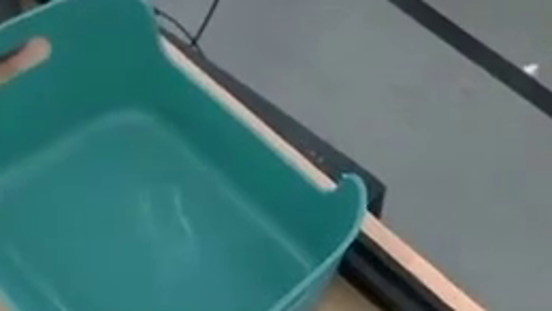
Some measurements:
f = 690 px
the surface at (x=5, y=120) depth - 397 mm
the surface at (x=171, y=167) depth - 413 mm
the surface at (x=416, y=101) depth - 1590 mm
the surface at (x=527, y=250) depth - 1340 mm
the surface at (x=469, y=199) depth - 1419 mm
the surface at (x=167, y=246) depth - 381 mm
